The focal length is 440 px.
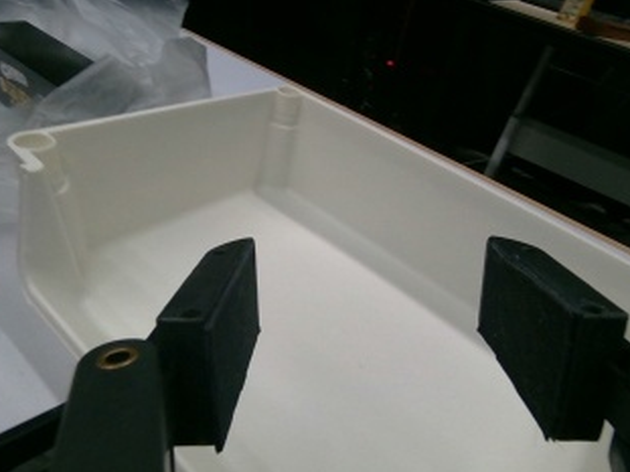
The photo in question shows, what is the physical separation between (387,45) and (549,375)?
2.228 meters

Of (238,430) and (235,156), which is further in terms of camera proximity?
(235,156)

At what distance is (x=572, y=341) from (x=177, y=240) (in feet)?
0.864

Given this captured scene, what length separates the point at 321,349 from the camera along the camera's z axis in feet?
0.805

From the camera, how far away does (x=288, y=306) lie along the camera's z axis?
26.6cm

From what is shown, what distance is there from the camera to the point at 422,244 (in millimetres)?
302

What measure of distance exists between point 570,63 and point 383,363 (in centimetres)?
182.6

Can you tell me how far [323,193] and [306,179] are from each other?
0.018m

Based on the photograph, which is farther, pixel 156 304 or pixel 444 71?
pixel 444 71

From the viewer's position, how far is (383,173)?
304 mm

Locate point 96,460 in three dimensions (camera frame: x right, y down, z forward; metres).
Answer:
(-0.024, 0.025, 0.049)

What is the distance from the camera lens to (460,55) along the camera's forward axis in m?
1.860

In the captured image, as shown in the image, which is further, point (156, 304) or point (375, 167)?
point (375, 167)

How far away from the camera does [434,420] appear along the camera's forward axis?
223 millimetres

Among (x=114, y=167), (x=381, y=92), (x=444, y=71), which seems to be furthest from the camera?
(x=381, y=92)

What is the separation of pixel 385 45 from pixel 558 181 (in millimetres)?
1032

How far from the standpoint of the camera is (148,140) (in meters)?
0.265

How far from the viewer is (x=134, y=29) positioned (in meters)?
0.407

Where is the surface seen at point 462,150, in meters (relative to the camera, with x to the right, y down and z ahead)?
(0.742, -0.427, 2.178)

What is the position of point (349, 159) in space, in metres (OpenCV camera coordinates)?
(0.025, -0.056, 0.319)

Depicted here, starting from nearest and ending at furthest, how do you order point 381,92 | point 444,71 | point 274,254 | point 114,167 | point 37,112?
point 37,112 < point 114,167 < point 274,254 < point 444,71 < point 381,92

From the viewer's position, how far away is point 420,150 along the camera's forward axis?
0.287 m

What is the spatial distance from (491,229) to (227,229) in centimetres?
17.6
